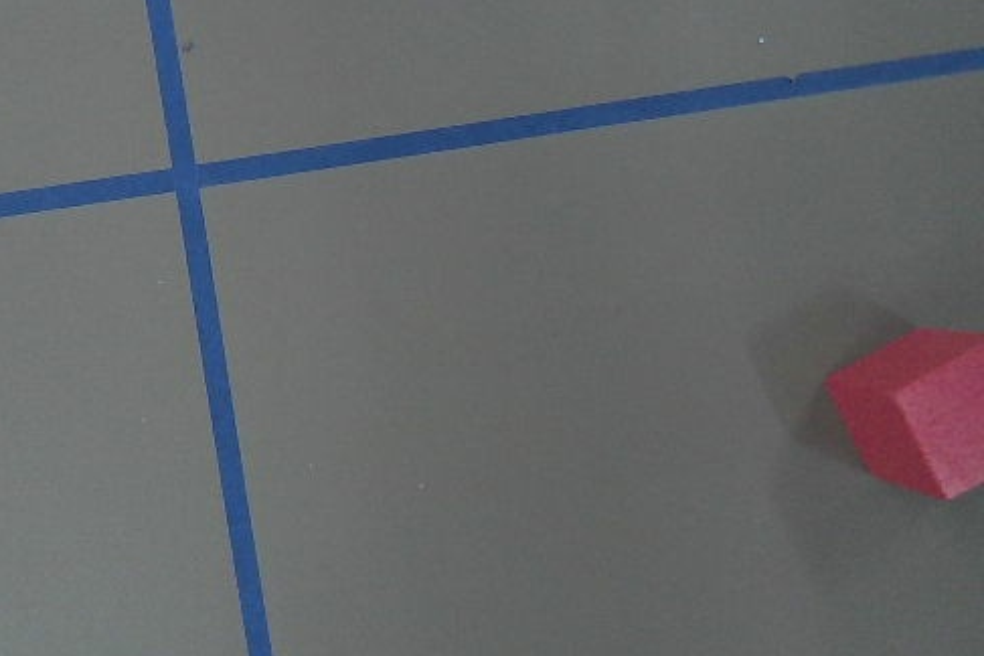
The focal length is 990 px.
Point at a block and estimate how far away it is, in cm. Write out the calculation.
Position in the image: (910, 403)
Endpoints: (905, 337), (905, 484)
Size in pixels = 484 - 337 = 147 px
Actual size ≈ 5.8 cm
Depth = focal length * actual size / size in pixels = 990 * 5.8 / 147 = 39.1 cm
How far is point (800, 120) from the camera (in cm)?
40.8
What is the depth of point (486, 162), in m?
0.40
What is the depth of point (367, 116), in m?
0.40
